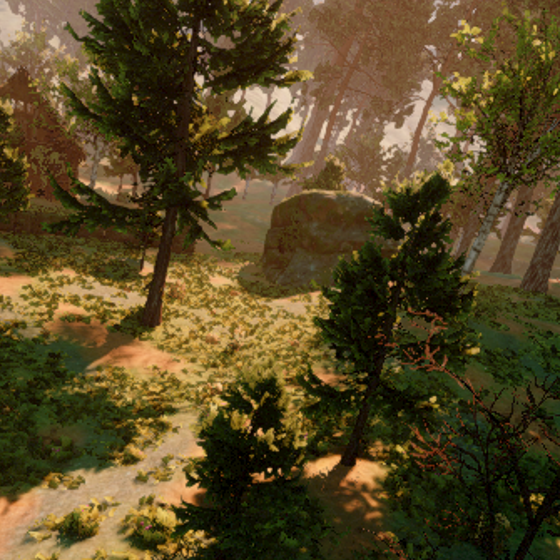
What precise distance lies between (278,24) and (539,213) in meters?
59.5

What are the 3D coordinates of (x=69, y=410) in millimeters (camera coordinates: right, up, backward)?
(-5610, -3467, -13228)

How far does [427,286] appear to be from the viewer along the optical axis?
11120 millimetres

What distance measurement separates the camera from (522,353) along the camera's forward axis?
66.4 feet

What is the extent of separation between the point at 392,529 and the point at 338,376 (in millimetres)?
6860

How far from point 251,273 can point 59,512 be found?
69.1ft

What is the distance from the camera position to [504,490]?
11.7 m

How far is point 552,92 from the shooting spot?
2036 cm

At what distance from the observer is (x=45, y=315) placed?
1723 cm

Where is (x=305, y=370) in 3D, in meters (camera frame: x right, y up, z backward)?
(0.70, -2.88, -16.78)

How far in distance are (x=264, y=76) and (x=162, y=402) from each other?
30.5 feet

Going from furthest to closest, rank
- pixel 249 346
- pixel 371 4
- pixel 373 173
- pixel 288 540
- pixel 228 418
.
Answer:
pixel 373 173 → pixel 371 4 → pixel 249 346 → pixel 288 540 → pixel 228 418

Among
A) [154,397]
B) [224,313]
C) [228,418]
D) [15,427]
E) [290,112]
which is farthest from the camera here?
[224,313]

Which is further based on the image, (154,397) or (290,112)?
(290,112)

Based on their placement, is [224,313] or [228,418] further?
[224,313]

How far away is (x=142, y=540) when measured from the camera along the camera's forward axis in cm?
813

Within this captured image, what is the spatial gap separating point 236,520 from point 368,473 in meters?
4.71

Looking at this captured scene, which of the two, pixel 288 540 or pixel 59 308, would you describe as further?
pixel 59 308

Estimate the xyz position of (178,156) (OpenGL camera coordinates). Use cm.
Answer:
(-333, 382, -1729)

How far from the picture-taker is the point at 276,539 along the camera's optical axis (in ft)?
29.1

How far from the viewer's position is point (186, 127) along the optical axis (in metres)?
17.1

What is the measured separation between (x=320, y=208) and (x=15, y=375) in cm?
1756

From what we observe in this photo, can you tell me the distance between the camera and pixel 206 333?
19086 mm
